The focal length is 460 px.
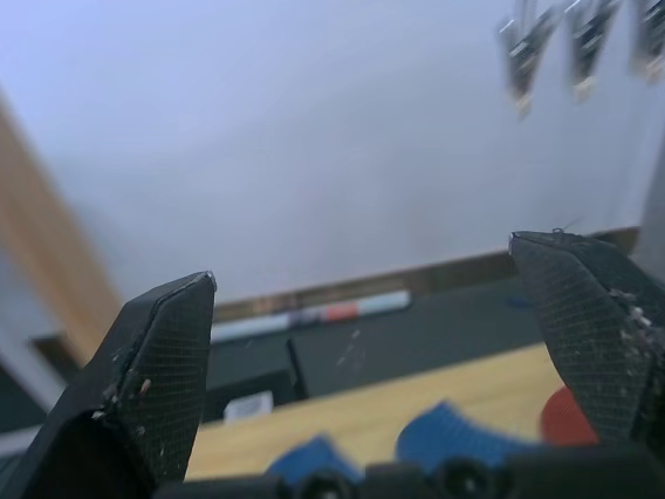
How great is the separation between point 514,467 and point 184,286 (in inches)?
2.55

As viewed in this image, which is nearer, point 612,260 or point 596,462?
point 596,462

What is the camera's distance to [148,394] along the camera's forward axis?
0.224ft

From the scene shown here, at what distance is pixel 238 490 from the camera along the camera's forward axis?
0.181ft

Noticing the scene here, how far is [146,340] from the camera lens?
7.0 cm

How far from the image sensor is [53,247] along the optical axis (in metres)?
0.30

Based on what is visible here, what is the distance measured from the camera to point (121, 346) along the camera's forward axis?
0.07 m

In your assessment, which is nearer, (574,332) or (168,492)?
(168,492)

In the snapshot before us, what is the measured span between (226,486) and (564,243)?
7.0cm

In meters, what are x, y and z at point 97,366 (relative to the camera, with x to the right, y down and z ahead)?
(-0.034, 0.017, 0.067)

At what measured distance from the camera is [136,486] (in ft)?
0.23

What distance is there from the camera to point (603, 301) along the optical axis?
70 mm

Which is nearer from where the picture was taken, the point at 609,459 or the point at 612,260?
the point at 609,459

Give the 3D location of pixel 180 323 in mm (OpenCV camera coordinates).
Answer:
(-28, 14, 84)

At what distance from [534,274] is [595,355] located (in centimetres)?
2.5

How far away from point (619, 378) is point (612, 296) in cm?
1.2

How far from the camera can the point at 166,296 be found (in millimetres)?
82

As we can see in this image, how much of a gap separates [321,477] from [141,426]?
2.7cm

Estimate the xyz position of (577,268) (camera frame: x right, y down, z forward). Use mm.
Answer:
(41, 3, 77)

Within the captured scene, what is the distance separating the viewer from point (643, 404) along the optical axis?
64 millimetres

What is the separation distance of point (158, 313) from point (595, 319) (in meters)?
0.07
